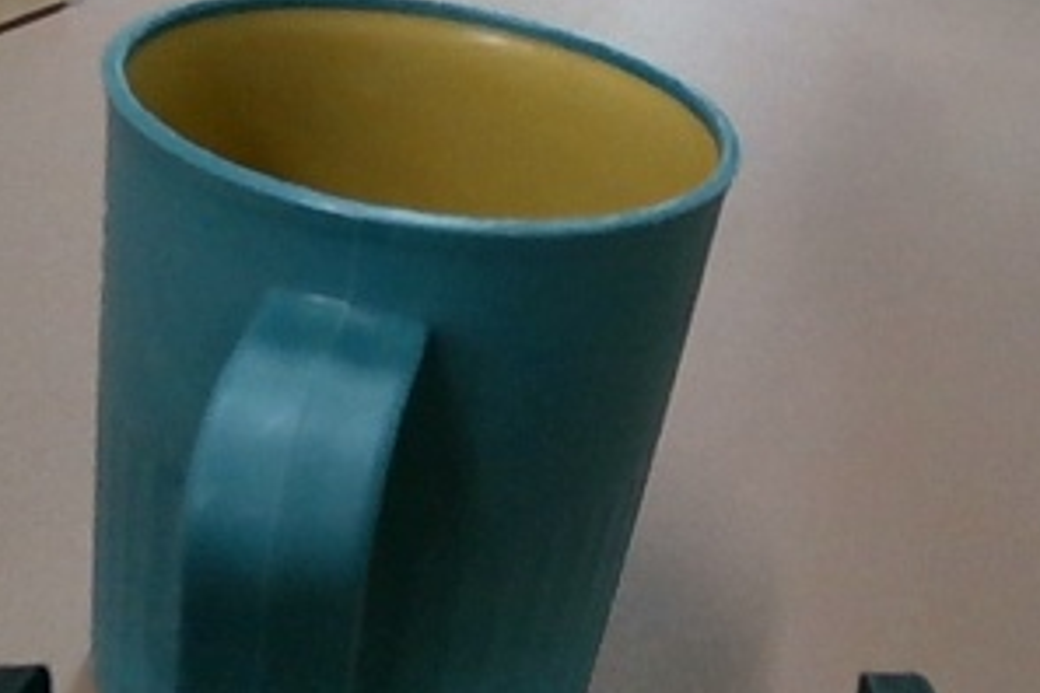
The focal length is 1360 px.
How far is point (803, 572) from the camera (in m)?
0.254
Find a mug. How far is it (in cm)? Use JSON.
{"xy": [414, 222], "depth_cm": 14.0}
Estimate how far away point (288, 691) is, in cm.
13.3
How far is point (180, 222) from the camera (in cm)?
14.8
